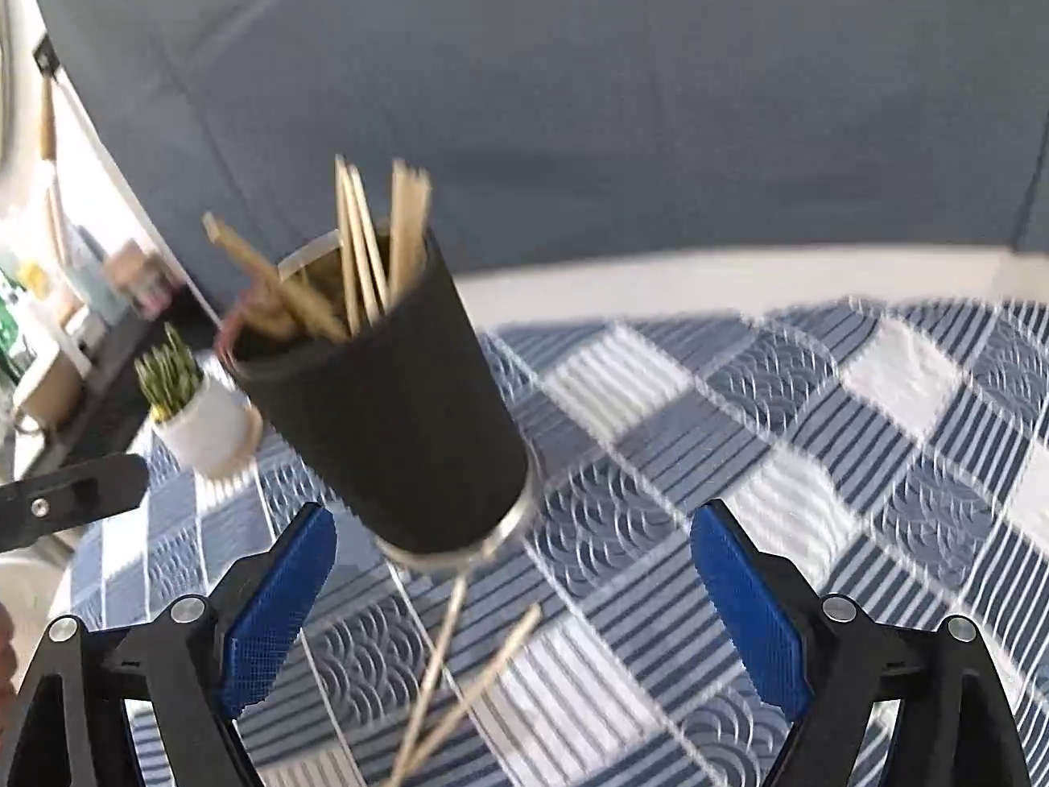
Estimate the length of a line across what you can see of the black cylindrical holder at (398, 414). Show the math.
True span ≈ 9.4 cm
Opposite edges: (313, 469), (492, 377)
Span in the image = √((492 - 313)² + (469 - 377)²) = 201 px
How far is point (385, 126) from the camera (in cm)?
35.2
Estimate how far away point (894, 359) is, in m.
0.260
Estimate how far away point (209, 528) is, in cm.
34.0
